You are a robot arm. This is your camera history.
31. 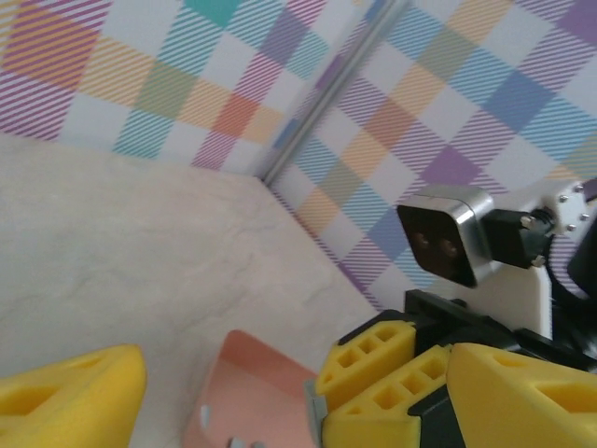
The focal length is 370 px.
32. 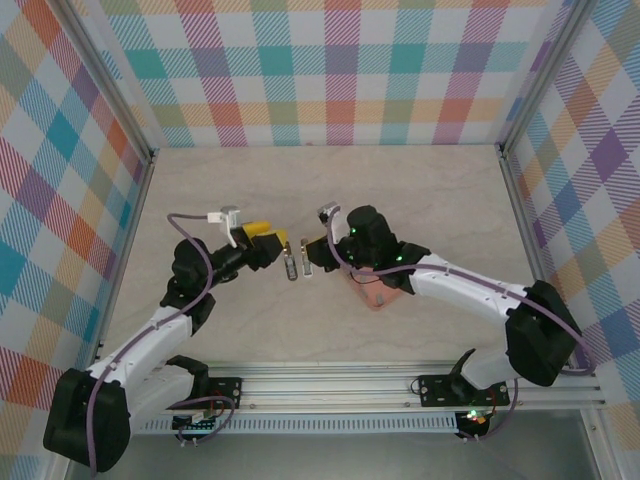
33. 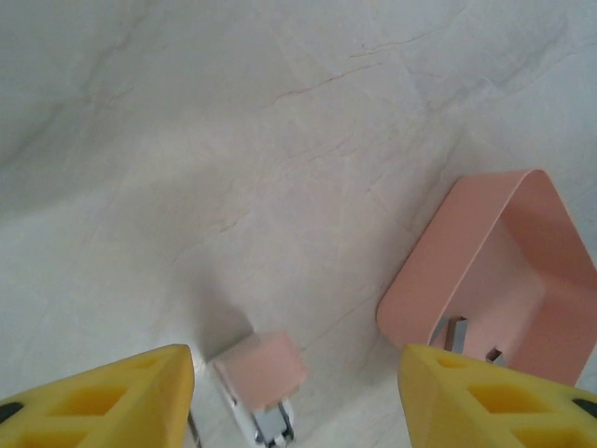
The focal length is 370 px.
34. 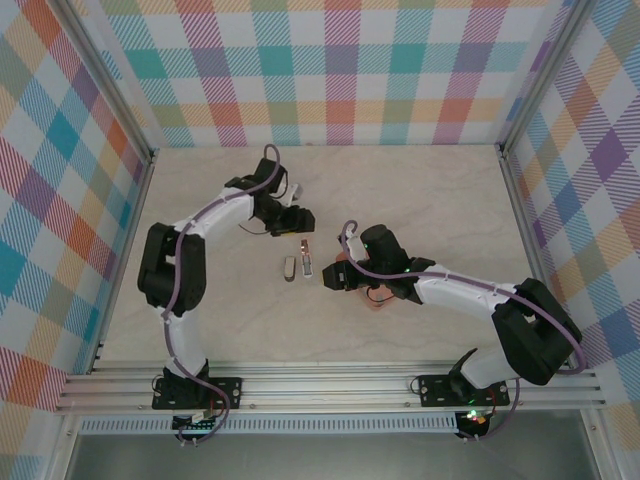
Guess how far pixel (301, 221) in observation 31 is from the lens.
Approx. 95.2 cm.
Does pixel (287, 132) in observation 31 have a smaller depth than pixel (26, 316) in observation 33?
No.
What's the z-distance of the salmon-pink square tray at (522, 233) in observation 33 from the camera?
Approx. 25.9 cm.
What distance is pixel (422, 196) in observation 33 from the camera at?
Approx. 21.9 cm.
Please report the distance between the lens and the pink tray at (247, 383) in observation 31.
Approx. 40.4 cm.
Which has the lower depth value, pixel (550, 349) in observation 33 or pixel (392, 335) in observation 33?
Pixel (392, 335) in observation 33.
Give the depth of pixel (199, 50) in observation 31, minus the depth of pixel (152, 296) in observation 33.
44.4 cm.
